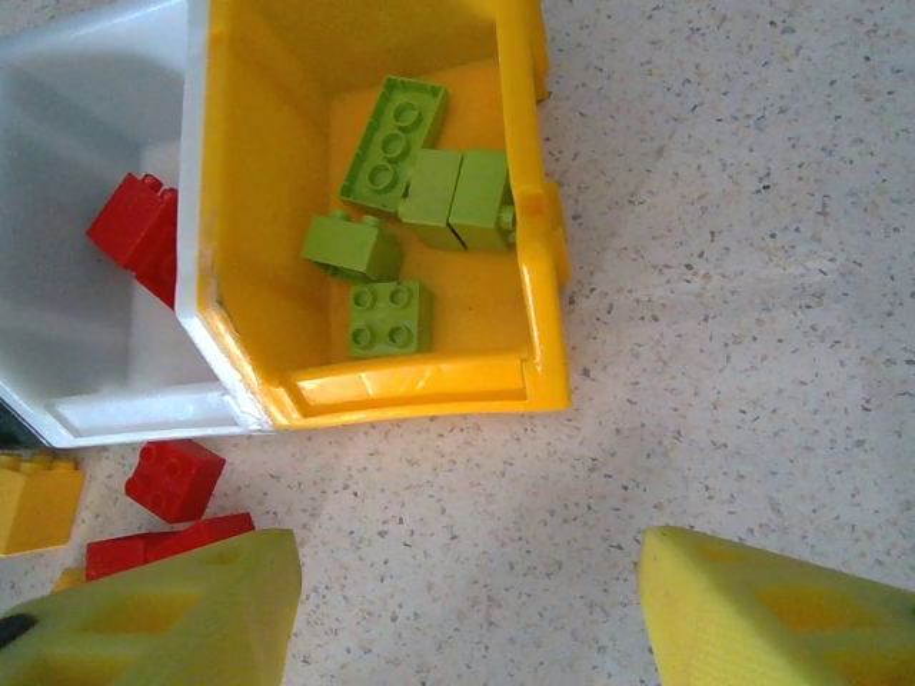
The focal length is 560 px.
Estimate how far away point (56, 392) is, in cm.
24.9
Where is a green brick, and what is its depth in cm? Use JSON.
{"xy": [389, 313], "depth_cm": 23.2}
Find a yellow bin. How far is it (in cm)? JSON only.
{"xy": [290, 72], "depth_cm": 24.8}
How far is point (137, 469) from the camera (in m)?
0.260
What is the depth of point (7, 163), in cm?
24.4
